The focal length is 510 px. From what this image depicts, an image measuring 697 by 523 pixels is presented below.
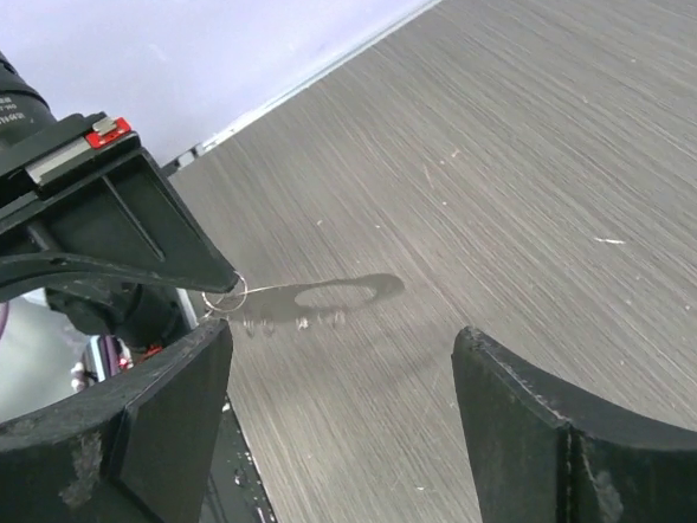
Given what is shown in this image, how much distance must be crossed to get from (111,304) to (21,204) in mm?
235

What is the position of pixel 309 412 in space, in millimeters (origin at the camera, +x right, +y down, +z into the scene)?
(-35, 136, 458)

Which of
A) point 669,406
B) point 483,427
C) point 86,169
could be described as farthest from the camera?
point 669,406

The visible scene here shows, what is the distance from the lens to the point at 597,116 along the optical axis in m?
0.529

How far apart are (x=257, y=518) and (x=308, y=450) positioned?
6.9 cm

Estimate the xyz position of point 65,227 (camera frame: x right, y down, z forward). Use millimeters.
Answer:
(-134, -16, 241)

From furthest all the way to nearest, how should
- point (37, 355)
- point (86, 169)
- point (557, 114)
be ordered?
point (37, 355) → point (557, 114) → point (86, 169)

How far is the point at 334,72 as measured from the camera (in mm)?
701

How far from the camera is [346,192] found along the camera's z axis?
583 millimetres

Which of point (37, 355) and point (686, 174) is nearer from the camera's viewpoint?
point (686, 174)

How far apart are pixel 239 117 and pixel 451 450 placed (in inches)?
23.20

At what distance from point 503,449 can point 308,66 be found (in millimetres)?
767

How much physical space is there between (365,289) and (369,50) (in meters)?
0.372

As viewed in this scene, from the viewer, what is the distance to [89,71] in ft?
2.133

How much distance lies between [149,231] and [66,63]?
0.508 metres

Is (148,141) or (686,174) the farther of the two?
(148,141)

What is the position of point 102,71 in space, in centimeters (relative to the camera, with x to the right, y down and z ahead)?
(-31.5, -24.2, 65.7)

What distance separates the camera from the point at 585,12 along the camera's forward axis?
612 millimetres

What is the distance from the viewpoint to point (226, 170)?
66.6cm

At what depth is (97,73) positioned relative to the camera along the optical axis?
0.658 meters

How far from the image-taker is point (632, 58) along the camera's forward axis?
0.554 meters

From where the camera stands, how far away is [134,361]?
21.27 inches

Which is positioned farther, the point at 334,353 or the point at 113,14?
the point at 113,14
